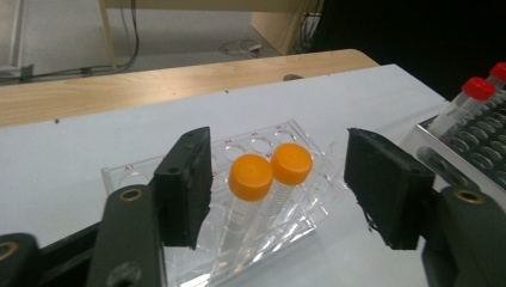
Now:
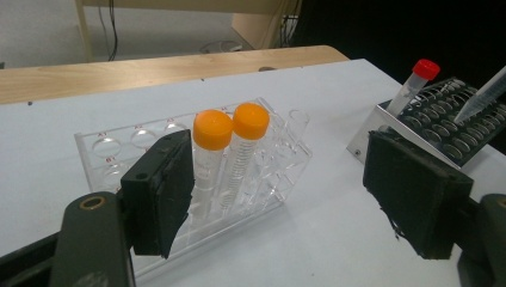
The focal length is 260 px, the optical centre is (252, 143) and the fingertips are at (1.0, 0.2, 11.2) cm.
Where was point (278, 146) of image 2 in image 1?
[314, 178]
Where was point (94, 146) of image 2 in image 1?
[121, 181]
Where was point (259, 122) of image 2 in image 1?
[301, 167]
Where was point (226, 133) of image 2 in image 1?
[266, 183]
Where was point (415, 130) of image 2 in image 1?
[462, 155]
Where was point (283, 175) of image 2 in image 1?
[318, 207]
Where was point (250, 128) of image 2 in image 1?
[290, 173]
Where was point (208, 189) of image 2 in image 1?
[240, 232]
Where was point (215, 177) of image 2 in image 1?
[249, 220]
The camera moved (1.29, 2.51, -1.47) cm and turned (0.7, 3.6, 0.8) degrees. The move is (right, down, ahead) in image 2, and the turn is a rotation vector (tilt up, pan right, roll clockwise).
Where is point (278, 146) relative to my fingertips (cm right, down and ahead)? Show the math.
In image 1: (314, 178)
Lens distortion: small
With the camera's turn undone = (314, 178) rotated by (-0.7, -3.6, -0.8) degrees = (298, 180)
Disparity in y = 180 - 146 = 34 px
Pixels from centre = 180 - 143 = 37 px
Depth = (focal length * move down - pixels from centre * move ahead) / disparity = (260 * 2.51 - 37 * (-1.47)) / 34 = (652.6 - (-54.39)) / 34 = 706.99 / 34 = 20.8 cm
Right of the camera = (x - centre x) * depth / focal length = (278 - 252) * 20.8 / 260 = 2.1 cm
Down from the camera = (y - centre y) * depth / focal length = (146 - 143) * 20.8 / 260 = 0.2 cm
Offset = (right, down, depth) - fingertips = (2.1, 0.2, 20.8) - (1.0, 0.2, 11.2) = (1.1, 0.0, 9.6) cm
Between the fingers? no
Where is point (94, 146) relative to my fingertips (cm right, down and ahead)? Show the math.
In image 1: (121, 181)
Lens distortion: small
With the camera's turn undone = (121, 181) rotated by (-0.7, -3.6, -0.8) degrees = (100, 188)
Disparity in y = 188 - 146 = 42 px
Pixels from centre = 188 - 143 = 45 px
Depth = (focal length * move down - pixels from centre * move ahead) / disparity = (260 * 2.51 - 45 * (-1.47)) / 42 = (652.6 - (-66.15)) / 42 = 718.75 / 42 = 17.1 cm
Right of the camera = (x - centre x) * depth / focal length = (94 - 252) * 17.1 / 260 = -10.4 cm
Down from the camera = (y - centre y) * depth / focal length = (146 - 143) * 17.1 / 260 = 0.2 cm
Offset = (right, down, depth) - fingertips = (-10.4, 0.2, 17.1) - (1.0, 0.2, 11.2) = (-11.4, 0.0, 5.9) cm
Between the fingers? no
